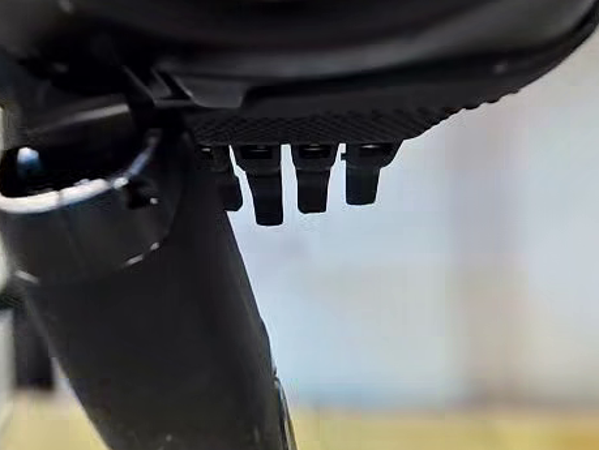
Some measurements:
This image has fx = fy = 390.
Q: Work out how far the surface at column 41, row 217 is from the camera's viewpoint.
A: The surface at column 41, row 217 is at a depth of 54mm.
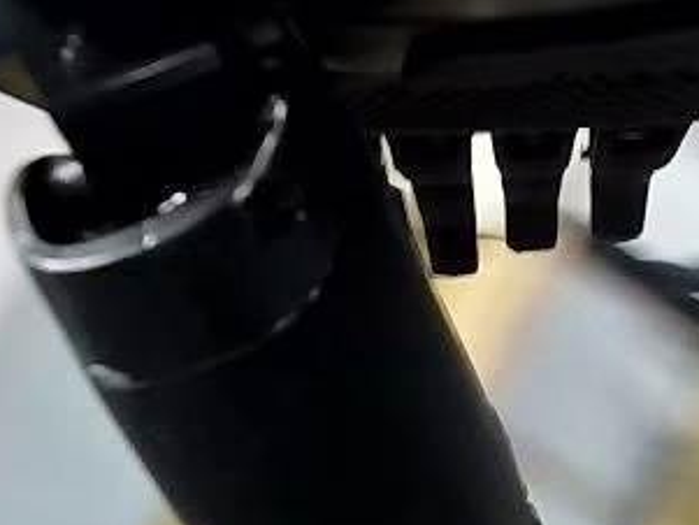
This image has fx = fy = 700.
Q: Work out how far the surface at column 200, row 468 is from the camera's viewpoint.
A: The surface at column 200, row 468 is at a depth of 72mm.
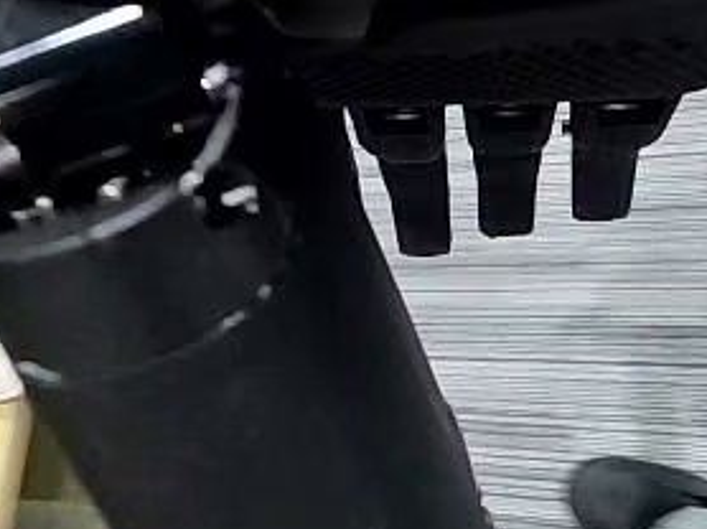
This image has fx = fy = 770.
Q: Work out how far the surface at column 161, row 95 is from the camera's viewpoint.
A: The surface at column 161, row 95 is at a depth of 63mm.
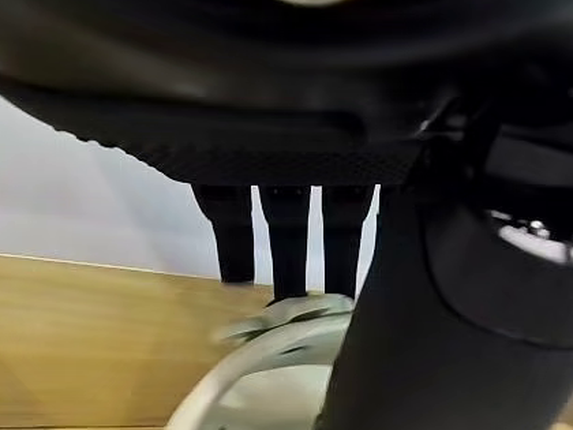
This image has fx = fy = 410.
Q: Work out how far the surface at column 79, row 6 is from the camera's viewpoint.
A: The surface at column 79, row 6 is at a depth of 54mm.
